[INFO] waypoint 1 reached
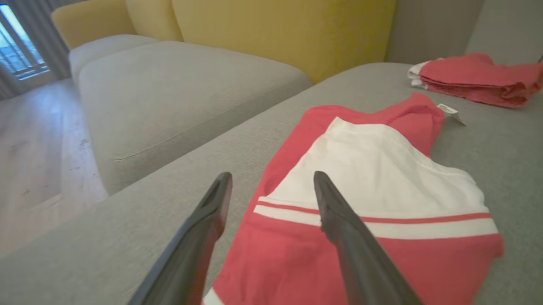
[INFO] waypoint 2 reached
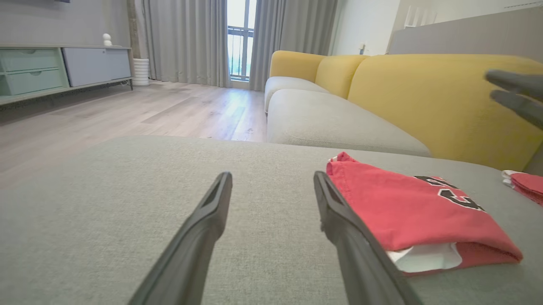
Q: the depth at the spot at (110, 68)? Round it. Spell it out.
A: Two hundred twelve centimetres.
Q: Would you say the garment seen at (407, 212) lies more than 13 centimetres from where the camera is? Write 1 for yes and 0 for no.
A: 1
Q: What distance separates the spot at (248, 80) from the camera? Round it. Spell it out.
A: Three hundred sixty-two centimetres.
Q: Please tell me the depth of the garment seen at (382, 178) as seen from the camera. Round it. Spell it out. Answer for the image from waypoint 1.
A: Sixteen centimetres.
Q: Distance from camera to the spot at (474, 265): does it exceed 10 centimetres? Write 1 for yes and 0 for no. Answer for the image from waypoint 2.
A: 1
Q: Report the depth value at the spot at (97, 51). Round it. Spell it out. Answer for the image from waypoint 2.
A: One hundred ninety-one centimetres.
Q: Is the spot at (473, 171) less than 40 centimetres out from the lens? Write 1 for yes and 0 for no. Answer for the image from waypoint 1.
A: 1
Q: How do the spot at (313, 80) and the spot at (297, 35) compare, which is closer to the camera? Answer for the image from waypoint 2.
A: The spot at (313, 80).
